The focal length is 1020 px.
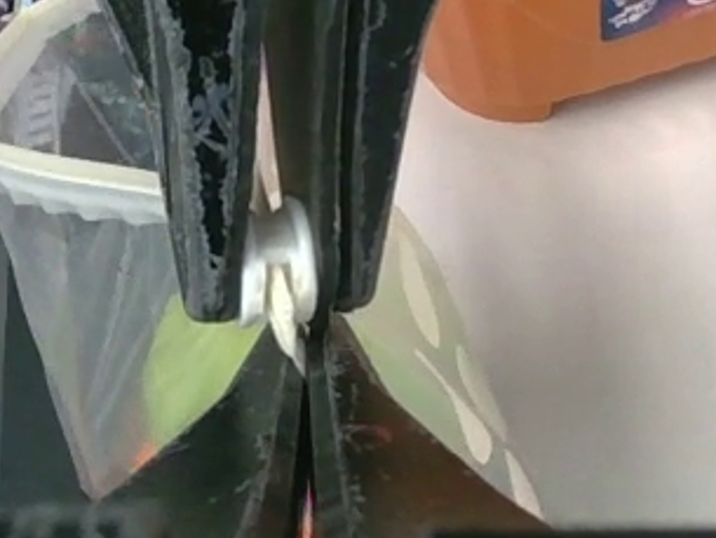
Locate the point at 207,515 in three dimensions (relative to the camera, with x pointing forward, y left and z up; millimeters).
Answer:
(78, 12, -19)

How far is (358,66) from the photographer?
10.1 cm

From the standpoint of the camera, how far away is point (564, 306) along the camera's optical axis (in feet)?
1.422

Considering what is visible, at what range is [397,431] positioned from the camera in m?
0.100

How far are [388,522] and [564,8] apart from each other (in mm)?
339

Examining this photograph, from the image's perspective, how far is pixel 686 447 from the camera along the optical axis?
39.8cm

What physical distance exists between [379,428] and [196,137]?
0.034m

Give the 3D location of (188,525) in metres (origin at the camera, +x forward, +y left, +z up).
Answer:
(0.076, 0.013, -0.019)

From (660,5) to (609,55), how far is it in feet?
0.106

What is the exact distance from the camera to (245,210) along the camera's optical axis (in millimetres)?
111

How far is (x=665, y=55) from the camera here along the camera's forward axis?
0.433 meters

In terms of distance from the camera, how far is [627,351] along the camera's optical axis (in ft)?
1.377

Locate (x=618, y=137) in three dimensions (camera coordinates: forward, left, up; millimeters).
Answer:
(462, -117, 60)

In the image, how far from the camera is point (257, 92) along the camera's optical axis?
100mm

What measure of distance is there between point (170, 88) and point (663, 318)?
35.5cm

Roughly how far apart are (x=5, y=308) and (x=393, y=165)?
1.419 feet

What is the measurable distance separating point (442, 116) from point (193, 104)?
0.398 m

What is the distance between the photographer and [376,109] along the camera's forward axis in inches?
4.13
